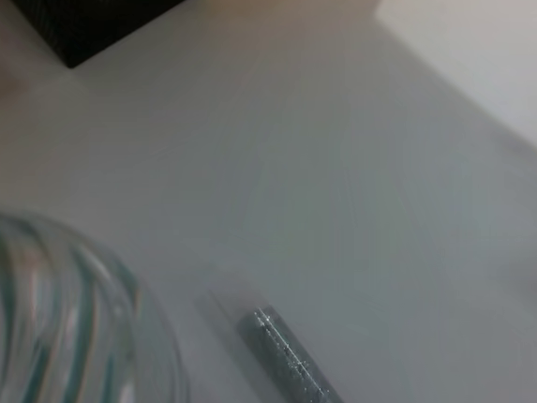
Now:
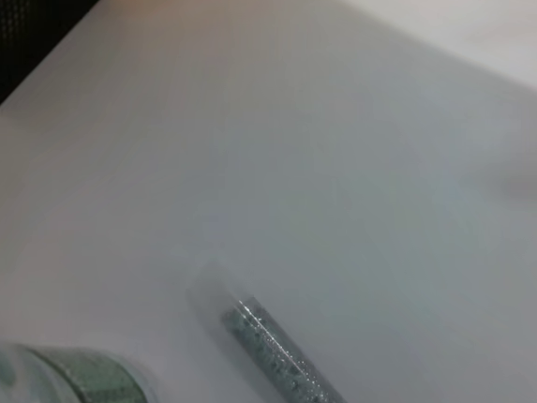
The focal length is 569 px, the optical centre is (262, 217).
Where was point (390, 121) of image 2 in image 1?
[440, 169]
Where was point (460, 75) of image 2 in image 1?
[508, 144]
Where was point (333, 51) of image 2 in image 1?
[399, 95]
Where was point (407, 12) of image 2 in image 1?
[469, 78]
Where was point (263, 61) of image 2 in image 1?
[334, 88]
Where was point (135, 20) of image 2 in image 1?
[222, 22]
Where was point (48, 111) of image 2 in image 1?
[122, 83]
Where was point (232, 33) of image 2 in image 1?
[310, 57]
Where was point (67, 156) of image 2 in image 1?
[132, 129]
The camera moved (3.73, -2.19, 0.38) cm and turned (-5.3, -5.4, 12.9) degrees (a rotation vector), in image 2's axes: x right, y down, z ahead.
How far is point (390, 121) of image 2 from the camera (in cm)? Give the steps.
In image 1: (440, 169)
Lens distortion: small
Without the rotation = (440, 169) rotated by (5.3, 5.4, -12.9) degrees = (481, 66)
Disparity in x = 481 − 390 = 91 px
Pixels from centre = 481 − 262 = 219 px
Depth = (focal length × move right − pixels from centre × move ahead) ÷ disparity = (569 × 3.73 − 219 × 0.38) ÷ 91 = (2122.37 − 83.22) ÷ 91 = 2039.15 ÷ 91 = 22.4 cm
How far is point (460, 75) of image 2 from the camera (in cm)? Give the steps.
In image 1: (508, 144)
Lens distortion: small
Without the rotation = (508, 144) rotated by (5.3, 5.4, -12.9) degrees = (550, 22)
Disparity in x = 550 − 460 = 90 px
Pixels from centre = 550 − 262 = 288 px
Depth = (focal length × move right − pixels from centre × move ahead) ÷ disparity = (569 × 3.73 − 288 × 0.38) ÷ 90 = (2122.37 − 109.44) ÷ 90 = 2012.93 ÷ 90 = 22.4 cm
